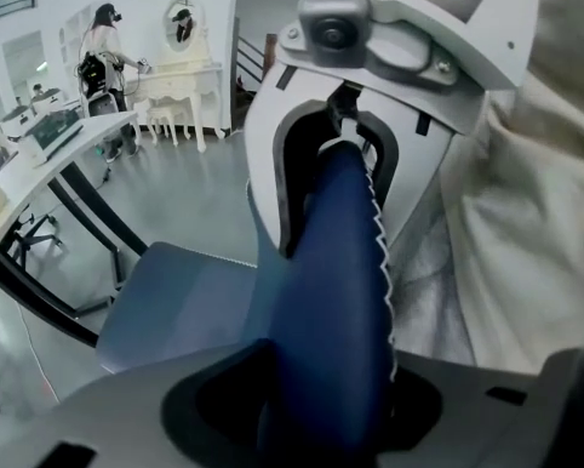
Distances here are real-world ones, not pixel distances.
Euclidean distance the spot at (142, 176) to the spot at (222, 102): 1.07 meters.
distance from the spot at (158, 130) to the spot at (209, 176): 1.23 meters.
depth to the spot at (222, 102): 1.65 meters.
